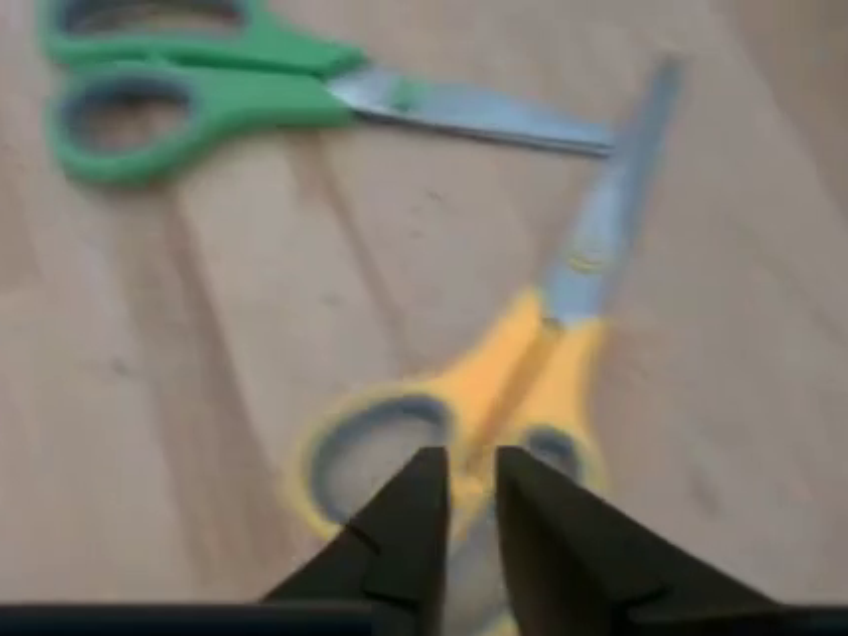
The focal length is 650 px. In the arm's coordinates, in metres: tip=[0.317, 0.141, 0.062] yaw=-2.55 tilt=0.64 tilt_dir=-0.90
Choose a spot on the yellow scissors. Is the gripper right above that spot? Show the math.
Yellow scissors: pixel (503, 398)
Going straight down, the gripper lands at: (457, 498)
Offset right in the picture ≈ 0.013 m
Offset up in the picture ≈ 0.026 m
Picture right, in the arm's axes = (cos(yaw), sin(yaw)) = (cos(-2.55), sin(-2.55)) = (-0.830, -0.558)
Picture up, in the arm's axes = (-sin(yaw), cos(yaw)) = (0.558, -0.830)
Move = offset right * picture right + offset up * picture up = 0.013 * (-0.830, -0.558) + 0.026 * (0.558, -0.830) = (0.004, -0.029) m
New position = tip + move = (0.317, 0.141) + (0.004, -0.029) = (0.321, 0.112) m
Length of the move = sqrt(0.004^2 + (-0.029)^2) = 0.029 m
Lined up (within 0.02 m)? 0.029 >= 0.02, so no
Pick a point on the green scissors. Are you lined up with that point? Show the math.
Green scissors: pixel (259, 76)
Going straight down, the gripper lands at: (457, 498)
Offset right in the picture ≈ -0.058 m
Offset up in the picture ≈ 0.123 m
Picture right, in the arm's axes = (cos(yaw), sin(yaw)) = (cos(-2.55), sin(-2.55)) = (-0.830, -0.558)
Picture up, in the arm's axes = (-sin(yaw), cos(yaw)) = (0.558, -0.830)
Move = offset right * picture right + offset up * picture up = -0.058 * (-0.830, -0.558) + 0.123 * (0.558, -0.830) = (0.117, -0.070) m
New position = tip + move = (0.317, 0.141) + (0.117, -0.070) = (0.434, 0.071) m
Length of the move = sqrt(0.117^2 + (-0.070)^2) = 0.136 m
Lined up (within 0.02 m)? 0.136 >= 0.02, so no
